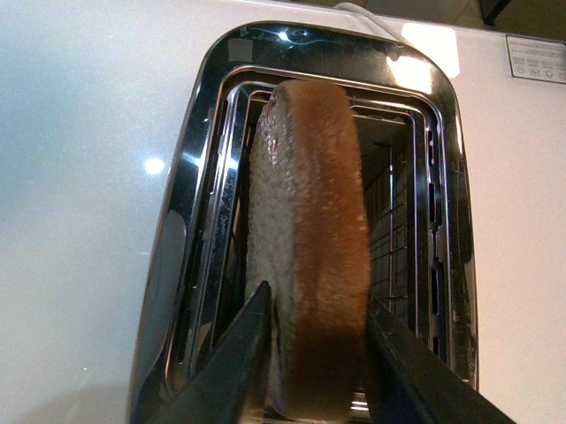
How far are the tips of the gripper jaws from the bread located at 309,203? 3.2 centimetres
